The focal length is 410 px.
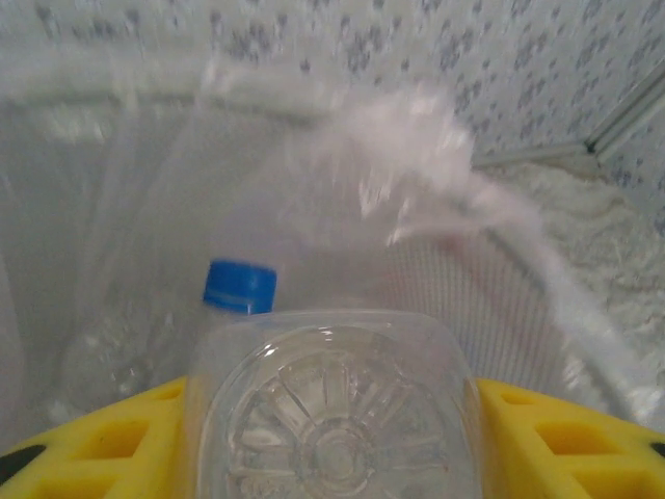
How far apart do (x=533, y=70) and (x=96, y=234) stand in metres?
0.551

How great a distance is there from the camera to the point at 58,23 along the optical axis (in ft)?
0.936

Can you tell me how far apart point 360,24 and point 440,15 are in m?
0.087

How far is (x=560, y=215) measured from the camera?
59.4 cm

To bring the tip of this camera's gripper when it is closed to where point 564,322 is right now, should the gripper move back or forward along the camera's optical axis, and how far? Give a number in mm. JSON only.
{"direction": "forward", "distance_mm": 27}

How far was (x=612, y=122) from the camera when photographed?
70.7 centimetres

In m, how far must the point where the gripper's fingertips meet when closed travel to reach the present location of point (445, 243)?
0.076

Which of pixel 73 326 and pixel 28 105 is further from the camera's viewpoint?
pixel 73 326

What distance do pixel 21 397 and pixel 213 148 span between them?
0.484 ft

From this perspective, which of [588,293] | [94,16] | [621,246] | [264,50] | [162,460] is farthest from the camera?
[621,246]

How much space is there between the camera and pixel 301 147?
0.135 metres

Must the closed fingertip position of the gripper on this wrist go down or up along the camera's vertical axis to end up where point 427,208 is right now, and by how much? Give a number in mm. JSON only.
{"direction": "up", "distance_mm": 50}

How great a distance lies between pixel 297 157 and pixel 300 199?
0.019 m

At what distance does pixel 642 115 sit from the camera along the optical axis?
67.9 cm

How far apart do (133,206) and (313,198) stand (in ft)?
0.252

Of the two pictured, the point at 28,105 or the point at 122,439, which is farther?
the point at 28,105

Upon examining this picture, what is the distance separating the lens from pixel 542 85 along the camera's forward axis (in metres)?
0.562

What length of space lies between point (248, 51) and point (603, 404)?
361 millimetres

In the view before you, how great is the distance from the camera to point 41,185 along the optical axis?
145 millimetres

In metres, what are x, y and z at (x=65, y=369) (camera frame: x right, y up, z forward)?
(-0.131, -0.058, 0.195)

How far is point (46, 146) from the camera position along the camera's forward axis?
13.7cm

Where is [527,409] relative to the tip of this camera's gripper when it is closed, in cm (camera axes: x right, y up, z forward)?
(3.3, 0.6, -2.0)

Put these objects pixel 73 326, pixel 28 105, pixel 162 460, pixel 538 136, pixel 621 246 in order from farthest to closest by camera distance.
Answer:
1. pixel 538 136
2. pixel 621 246
3. pixel 73 326
4. pixel 28 105
5. pixel 162 460

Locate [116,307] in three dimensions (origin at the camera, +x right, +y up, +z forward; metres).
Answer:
(-0.107, -0.028, 0.197)

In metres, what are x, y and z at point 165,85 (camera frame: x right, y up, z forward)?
(-0.060, 0.057, 0.141)

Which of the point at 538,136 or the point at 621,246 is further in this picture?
the point at 538,136

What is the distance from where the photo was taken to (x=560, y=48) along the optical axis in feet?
1.671
